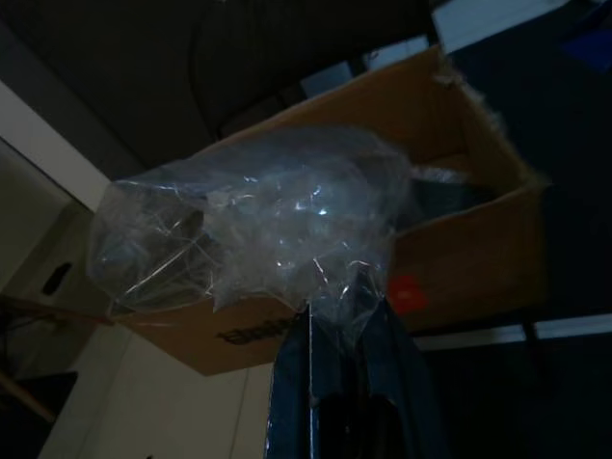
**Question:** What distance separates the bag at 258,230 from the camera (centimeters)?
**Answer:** About 10.8cm from the camera.

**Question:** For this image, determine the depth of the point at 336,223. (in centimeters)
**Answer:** The depth is 10.1cm.

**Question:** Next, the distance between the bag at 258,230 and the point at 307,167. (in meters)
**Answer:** Just about 0.028m.

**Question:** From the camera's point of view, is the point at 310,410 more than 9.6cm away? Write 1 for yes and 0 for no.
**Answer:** 0

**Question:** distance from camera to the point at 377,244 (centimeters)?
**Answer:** It's roughly 9.5cm from the lens.

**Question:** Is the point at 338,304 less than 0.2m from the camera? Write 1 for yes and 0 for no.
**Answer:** 1

